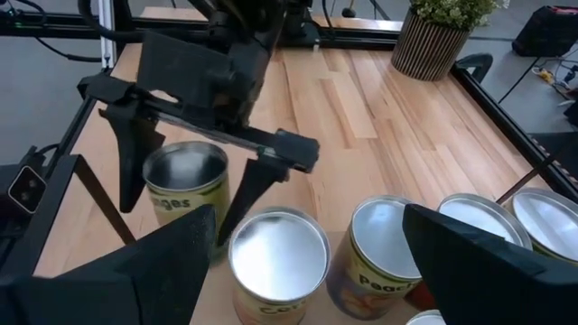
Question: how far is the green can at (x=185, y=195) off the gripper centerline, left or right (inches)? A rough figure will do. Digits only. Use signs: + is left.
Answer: 3

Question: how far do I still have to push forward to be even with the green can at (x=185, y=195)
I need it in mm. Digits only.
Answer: 101

